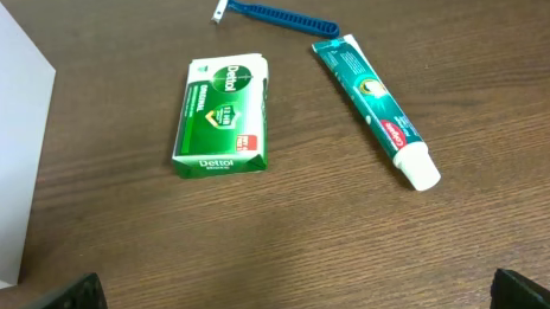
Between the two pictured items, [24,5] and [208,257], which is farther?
[24,5]

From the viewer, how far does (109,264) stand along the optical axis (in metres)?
0.23

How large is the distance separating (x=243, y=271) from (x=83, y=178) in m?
0.14

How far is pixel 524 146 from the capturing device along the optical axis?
240 millimetres

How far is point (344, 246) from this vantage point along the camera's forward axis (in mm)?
219

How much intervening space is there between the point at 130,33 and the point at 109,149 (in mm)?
132

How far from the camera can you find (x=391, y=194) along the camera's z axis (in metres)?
0.23

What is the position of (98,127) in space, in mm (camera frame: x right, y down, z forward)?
(-134, -21, 296)

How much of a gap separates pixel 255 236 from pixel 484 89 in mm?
192

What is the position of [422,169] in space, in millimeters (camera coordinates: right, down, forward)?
(86, 9, 222)

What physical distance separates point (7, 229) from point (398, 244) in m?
0.23

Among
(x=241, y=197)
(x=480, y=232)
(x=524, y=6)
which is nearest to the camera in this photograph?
(x=480, y=232)

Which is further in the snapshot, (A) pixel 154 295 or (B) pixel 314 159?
(B) pixel 314 159

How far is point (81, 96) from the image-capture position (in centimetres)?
31.9

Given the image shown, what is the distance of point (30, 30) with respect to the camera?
0.38 metres

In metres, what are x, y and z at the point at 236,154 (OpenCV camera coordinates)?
(-0.023, 0.000, 0.236)

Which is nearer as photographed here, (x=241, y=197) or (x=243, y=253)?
(x=243, y=253)

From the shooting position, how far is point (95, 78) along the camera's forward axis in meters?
0.33

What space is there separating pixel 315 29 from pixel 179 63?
0.386ft

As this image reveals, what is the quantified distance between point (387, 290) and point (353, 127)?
4.38 inches

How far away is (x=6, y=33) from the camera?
11.00 inches

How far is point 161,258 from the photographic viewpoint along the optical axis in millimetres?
230

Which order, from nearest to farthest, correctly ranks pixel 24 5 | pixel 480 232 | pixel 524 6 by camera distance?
pixel 480 232 < pixel 524 6 < pixel 24 5
